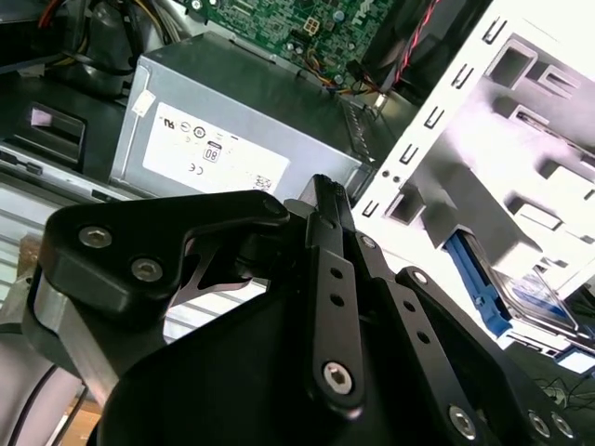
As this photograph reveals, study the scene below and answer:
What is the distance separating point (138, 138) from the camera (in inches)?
8.22

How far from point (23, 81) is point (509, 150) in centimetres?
44.7

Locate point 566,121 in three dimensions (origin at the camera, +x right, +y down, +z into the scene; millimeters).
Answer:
(256, -95, 345)

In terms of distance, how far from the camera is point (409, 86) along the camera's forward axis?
19.1 cm

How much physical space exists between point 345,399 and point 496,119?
0.363 metres

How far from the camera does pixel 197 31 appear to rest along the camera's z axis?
1.036 ft

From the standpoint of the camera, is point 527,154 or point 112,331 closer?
point 112,331

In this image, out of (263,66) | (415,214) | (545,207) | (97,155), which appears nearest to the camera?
(97,155)

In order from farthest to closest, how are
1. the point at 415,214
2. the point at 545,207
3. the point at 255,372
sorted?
the point at 545,207, the point at 415,214, the point at 255,372

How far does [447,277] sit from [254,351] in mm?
437

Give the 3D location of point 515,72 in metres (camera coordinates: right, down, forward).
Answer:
(0.177, -0.121, 0.294)

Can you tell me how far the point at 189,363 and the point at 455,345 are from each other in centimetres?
7.3

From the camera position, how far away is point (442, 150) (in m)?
0.367

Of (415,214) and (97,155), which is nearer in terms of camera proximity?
(97,155)

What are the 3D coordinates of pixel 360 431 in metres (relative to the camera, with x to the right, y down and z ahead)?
(0.011, 0.036, 0.063)

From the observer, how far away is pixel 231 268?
10.9cm

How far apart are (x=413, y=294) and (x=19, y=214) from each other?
0.488 metres

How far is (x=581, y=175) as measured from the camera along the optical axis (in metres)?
0.372

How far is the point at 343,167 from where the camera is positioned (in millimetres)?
214

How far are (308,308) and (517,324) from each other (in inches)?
10.65

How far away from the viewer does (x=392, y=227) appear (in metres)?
0.422

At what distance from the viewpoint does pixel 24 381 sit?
0.376 m

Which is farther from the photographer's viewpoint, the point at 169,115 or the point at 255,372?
the point at 169,115
